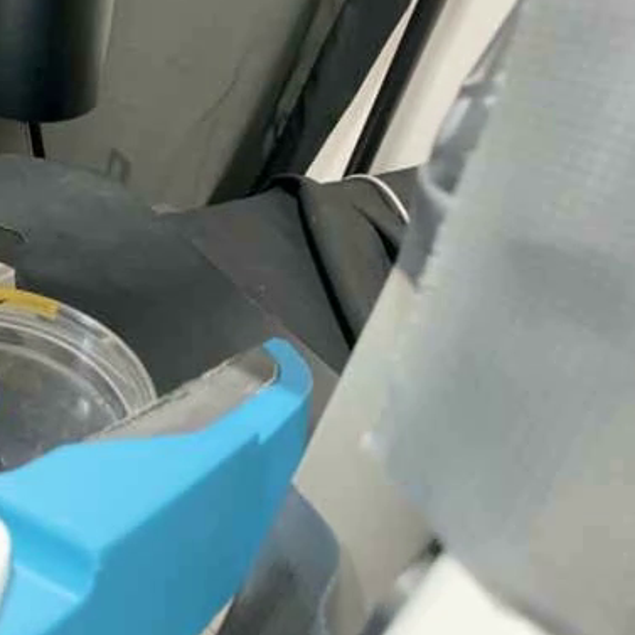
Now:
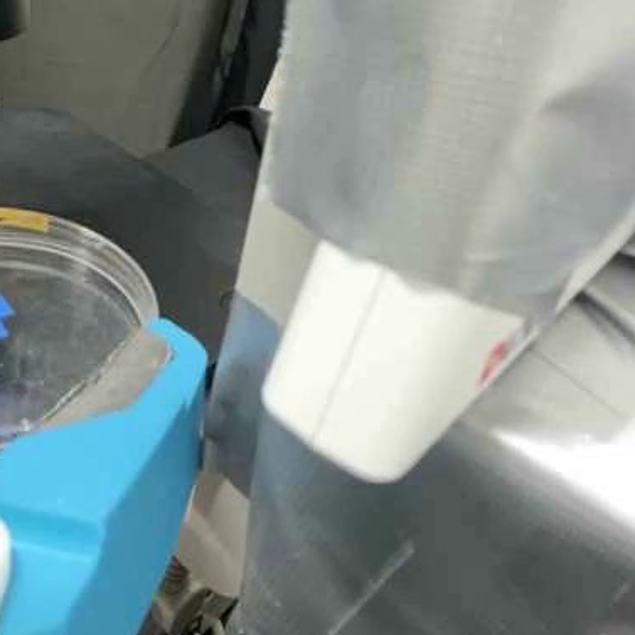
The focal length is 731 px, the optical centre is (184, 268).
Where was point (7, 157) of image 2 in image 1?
[49, 219]
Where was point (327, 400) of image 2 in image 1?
out of view
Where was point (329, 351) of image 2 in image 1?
out of view
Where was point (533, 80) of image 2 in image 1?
out of view
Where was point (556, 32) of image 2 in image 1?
out of view
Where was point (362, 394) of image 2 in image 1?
out of view
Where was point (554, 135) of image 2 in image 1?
out of view
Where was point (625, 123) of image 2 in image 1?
out of view
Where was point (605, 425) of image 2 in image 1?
out of view
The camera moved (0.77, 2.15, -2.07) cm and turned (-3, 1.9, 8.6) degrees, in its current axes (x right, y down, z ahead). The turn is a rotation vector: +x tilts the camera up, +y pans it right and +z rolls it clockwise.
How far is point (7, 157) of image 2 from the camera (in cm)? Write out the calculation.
Same point in image 1: (49, 219)
Lens distortion: small
Corrected for the turn = (49, 219) rotated by (3, -1.9, -8.6) degrees = (14, 203)
Disparity in y = 203 − 157 = 46 px
Pixels from centre = 203 − 268 = -65 px
Depth = (focal length × move down − pixels from centre × move ahead) / disparity = (731 × 2.15 − (-65) × (-2.07)) / 46 = (1571.65 − 134.55) / 46 = 1437.1 / 46 = 31.2 cm
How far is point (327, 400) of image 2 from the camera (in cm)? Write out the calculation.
Same point in image 1: out of view, so can't triangulate
Estimated depth ≈ 8.9 cm
